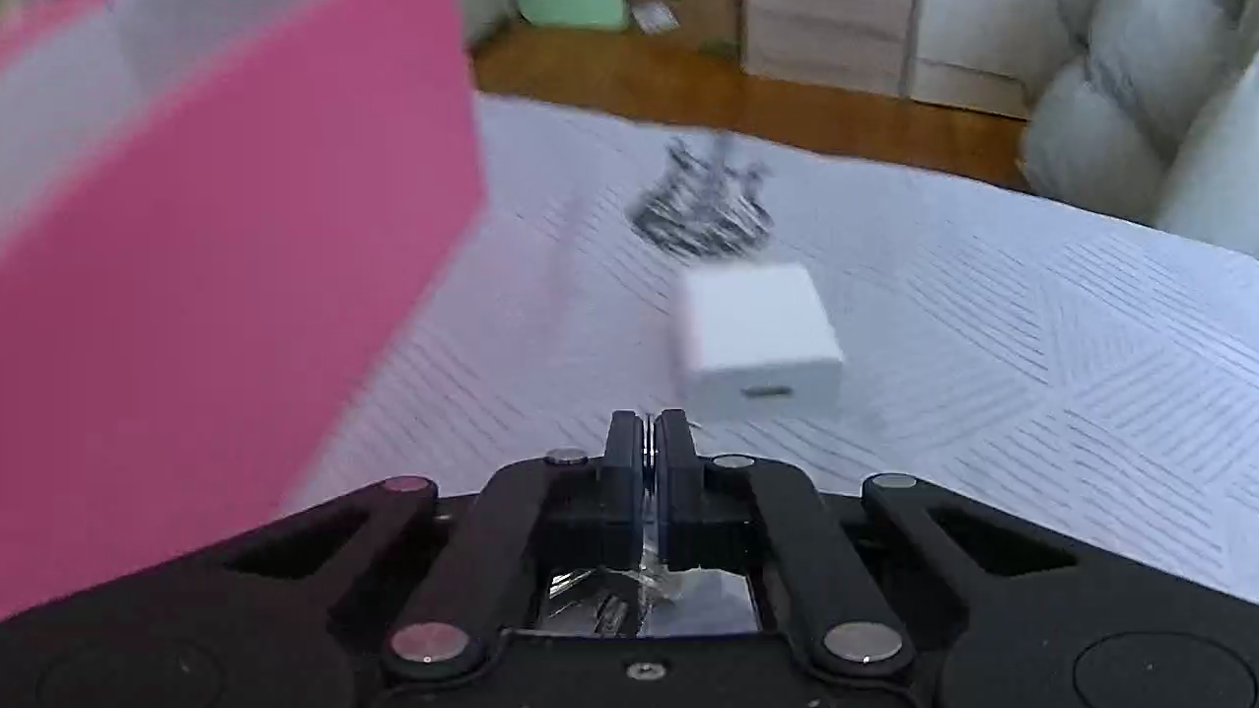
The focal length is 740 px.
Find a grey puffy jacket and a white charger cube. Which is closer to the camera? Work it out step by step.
Grey puffy jacket: pixel (1246, 26), depth ~ 46.2 cm
White charger cube: pixel (758, 336), depth ~ 19.5 cm
Comparison: 19.5 < 46.2
Closer: white charger cube
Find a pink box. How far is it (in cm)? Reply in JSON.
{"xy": [191, 213], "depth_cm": 13.2}
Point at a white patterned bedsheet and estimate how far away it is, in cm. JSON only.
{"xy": [1049, 371], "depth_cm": 20.4}
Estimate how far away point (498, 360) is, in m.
0.22
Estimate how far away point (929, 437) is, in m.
0.19
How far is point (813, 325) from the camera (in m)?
0.20
